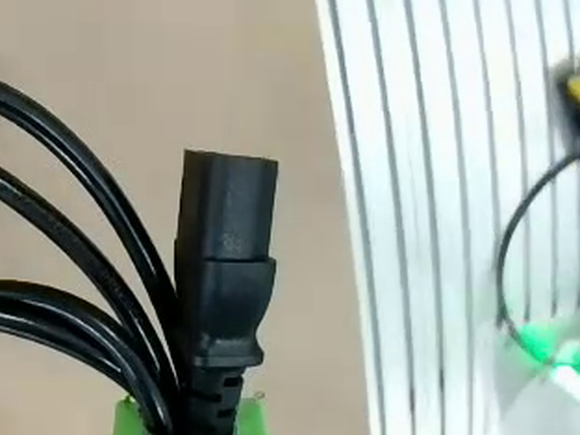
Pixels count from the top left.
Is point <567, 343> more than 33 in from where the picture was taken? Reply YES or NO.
NO
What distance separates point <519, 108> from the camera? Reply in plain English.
Point <519, 108> lies at roughly 21.7 in from the camera.
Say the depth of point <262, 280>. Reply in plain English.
Point <262, 280> has a depth from the camera of 5.1 in.
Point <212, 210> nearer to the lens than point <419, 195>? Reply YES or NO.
YES
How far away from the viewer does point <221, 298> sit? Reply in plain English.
From the lens, point <221, 298> is about 5.0 in away.
